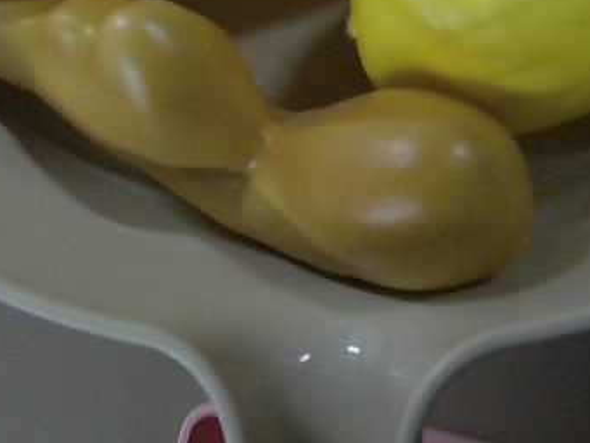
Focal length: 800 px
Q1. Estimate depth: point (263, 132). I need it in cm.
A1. Depth: 14.1 centimetres.

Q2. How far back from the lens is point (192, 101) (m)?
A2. Around 0.135 metres.

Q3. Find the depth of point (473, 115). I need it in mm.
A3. I'd estimate 126 millimetres.

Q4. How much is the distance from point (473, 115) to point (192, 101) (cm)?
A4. 4.6 centimetres

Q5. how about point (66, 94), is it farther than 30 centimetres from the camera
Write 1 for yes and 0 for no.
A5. 0

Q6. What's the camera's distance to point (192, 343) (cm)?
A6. I'd say 12.3 centimetres.

